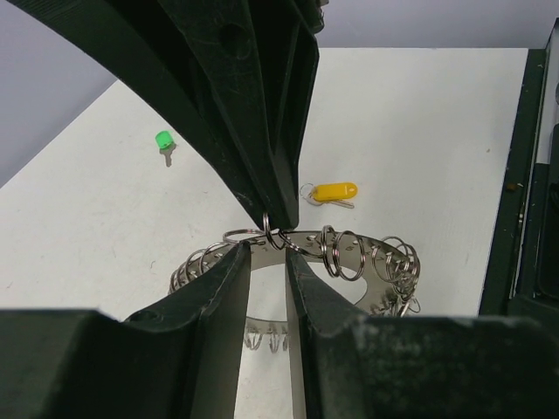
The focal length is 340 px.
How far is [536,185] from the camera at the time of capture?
0.319 meters

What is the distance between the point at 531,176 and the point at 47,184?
25.34 inches

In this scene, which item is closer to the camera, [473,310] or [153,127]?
[473,310]

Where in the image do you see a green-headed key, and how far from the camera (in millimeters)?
[162, 141], 515 millimeters

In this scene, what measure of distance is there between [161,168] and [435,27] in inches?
18.07

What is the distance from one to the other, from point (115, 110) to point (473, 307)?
0.634 m

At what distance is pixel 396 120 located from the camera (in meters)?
0.419

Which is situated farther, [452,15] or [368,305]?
[452,15]

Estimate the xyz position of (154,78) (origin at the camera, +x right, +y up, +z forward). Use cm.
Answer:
(-3.7, 4.0, 10.1)

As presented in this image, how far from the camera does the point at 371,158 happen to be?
39.3cm

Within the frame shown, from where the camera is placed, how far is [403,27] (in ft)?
1.753

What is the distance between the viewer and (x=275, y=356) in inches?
11.35

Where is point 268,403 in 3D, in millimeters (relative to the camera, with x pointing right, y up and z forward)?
(-7, -150, 268)

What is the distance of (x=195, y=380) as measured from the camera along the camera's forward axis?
60 millimetres

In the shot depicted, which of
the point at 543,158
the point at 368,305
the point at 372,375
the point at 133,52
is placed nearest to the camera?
the point at 372,375

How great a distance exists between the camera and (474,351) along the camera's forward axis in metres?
0.031

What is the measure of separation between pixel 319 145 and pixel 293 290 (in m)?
0.350

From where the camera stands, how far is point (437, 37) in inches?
20.58
